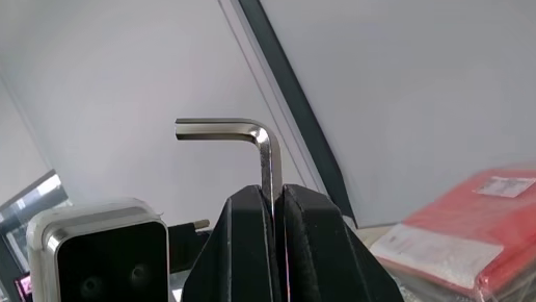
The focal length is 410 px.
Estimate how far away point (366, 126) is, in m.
0.837
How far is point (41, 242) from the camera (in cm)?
13.8
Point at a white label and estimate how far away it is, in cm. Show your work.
Position in the image: (504, 186)
Opposite edges: (482, 186), (529, 188)
Span in the image = √((529 − 482)² + (188 − 186)²) = 47 px
Physical span ≈ 5.5 cm
Depth = focal length × physical span ÷ span in the image = 410 × 5.5 ÷ 47 = 48.0 cm
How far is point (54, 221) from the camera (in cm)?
14.1
